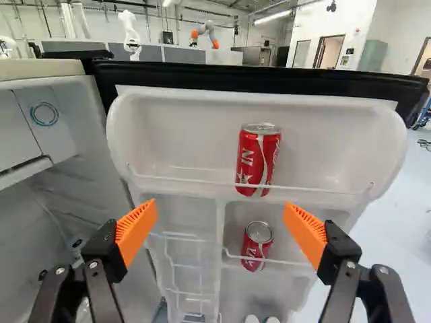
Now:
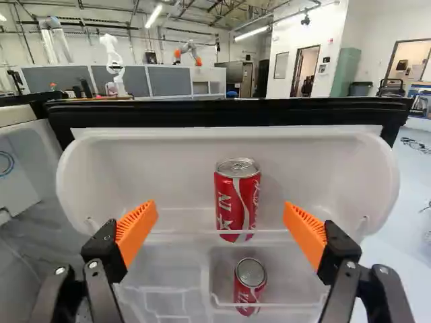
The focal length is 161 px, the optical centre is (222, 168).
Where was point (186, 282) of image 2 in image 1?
[202, 234]
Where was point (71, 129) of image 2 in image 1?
[116, 86]
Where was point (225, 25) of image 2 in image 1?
[245, 7]
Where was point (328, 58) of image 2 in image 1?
[352, 50]
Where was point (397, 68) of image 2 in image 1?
[424, 67]
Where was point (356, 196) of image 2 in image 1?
[365, 165]
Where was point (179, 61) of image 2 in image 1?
[196, 43]
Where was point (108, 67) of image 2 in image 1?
[126, 45]
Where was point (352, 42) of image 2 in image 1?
[379, 34]
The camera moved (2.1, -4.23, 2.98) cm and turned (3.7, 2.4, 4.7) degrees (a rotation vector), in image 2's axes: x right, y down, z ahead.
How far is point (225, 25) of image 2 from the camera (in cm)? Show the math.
Match in image 1: (245, 7)
Lens distortion: small
Corrected for the turn = (245, 7) rotated by (-3.7, -2.4, -4.7) degrees = (225, 26)
Shift in y = 26 − 25 = 1 px, too small to triangulate
Estimated depth ≈ 711.8 cm
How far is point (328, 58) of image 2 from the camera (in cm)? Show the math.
Match in image 1: (352, 50)
Lens distortion: small
Corrected for the turn = (352, 50) rotated by (-3.7, -2.4, -4.7) degrees = (327, 59)
Shift in x = 327 − 328 = -1 px, too small to triangulate
Estimated depth ≈ 540.7 cm
